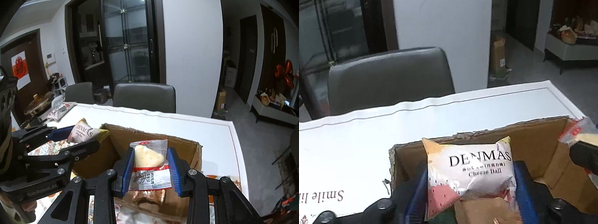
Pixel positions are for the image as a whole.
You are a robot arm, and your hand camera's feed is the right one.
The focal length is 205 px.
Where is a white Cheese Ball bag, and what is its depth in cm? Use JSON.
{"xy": [474, 170], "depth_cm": 10.4}
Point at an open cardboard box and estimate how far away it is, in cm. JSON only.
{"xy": [557, 153], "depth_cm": 29.0}
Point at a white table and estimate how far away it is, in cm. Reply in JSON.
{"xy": [340, 140], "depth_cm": 40.6}
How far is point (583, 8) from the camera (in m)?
2.04
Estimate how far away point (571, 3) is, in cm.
197.8
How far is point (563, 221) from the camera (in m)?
0.06
